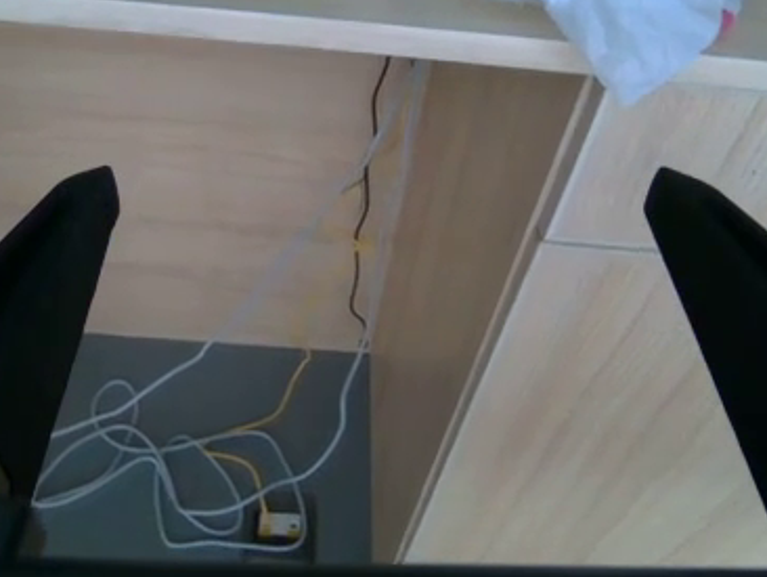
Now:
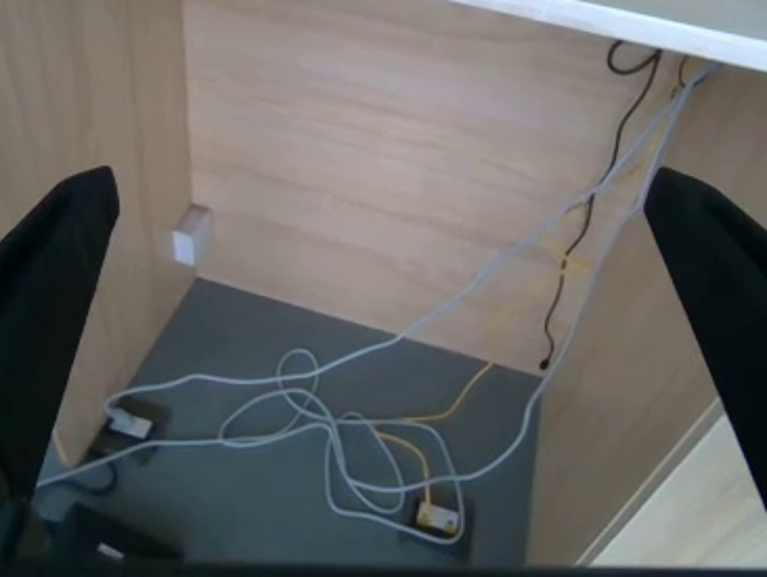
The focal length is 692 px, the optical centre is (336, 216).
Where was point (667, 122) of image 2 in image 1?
[415, 90]
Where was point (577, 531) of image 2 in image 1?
[404, 508]
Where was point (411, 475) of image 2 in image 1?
[246, 488]
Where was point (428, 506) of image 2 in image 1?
[267, 516]
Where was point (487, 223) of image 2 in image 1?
[273, 216]
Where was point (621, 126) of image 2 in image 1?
[374, 100]
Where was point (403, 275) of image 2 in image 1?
[205, 283]
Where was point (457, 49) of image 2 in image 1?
[193, 44]
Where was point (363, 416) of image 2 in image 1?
[191, 437]
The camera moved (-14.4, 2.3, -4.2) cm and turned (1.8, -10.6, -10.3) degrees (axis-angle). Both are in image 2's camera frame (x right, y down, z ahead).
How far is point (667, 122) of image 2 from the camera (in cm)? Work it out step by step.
In image 1: (415, 90)
Lens distortion: small
Without the rotation = (415, 90) rotated by (-1.8, 10.6, 10.3) degrees = (568, 136)
Shift in x = 568 − 667 = -99 px
Pixels from centre = 568 − 336 = 232 px
Depth = (focal length × move right − pixels from centre × move ahead) ÷ shift = (692 × (-14.4) − 232 × (-4.2)) ÷ (-99) = (-9964.8 − (-974.4)) ÷ (-99) = -8990.4 ÷ (-99) = 90.8 cm
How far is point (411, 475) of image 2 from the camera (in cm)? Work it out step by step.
In image 1: (246, 488)
Lens distortion: small
Without the rotation = (246, 488) rotated by (-1.8, 10.6, 10.3) degrees = (324, 500)
Shift in x = 324 − 411 = -87 px
Pixels from centre = 324 − 336 = -12 px
Depth = (focal length × move right − pixels from centre × move ahead) ÷ shift = (692 × (-14.4) − (-12) × (-4.2)) ÷ (-87) = (-9964.8 − 50.4) ÷ (-87) = -10015.2 ÷ (-87) = 115.1 cm
